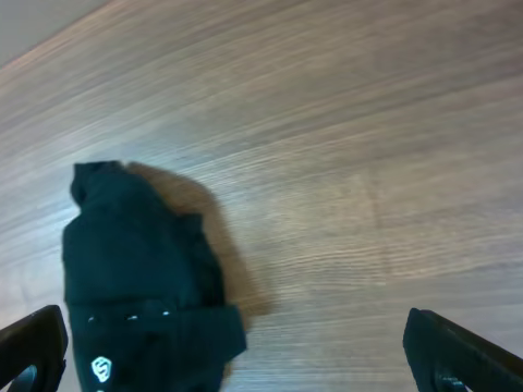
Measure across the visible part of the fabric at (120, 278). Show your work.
True span ≈ 15.4 cm
Edge pixels: (65, 282), (220, 273)
Span in pixels = sqrt((220 - 65)^2 + (282 - 273)^2) = 155 px
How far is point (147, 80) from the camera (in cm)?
40.2
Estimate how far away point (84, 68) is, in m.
0.438
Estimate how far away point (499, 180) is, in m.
0.274
